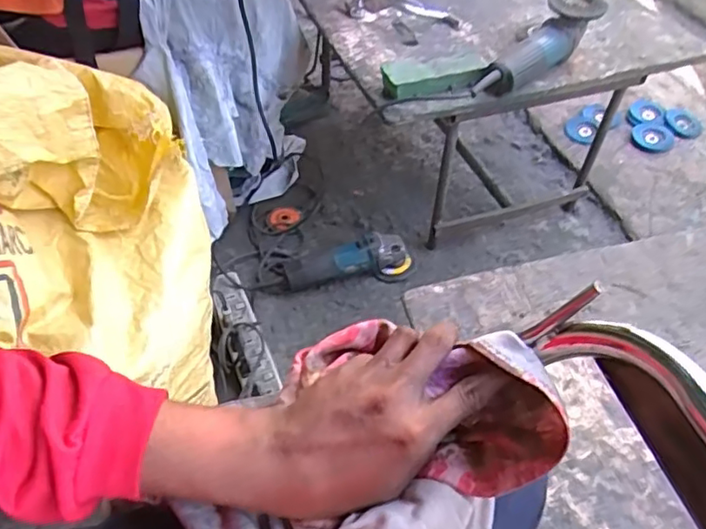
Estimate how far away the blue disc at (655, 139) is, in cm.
153.4
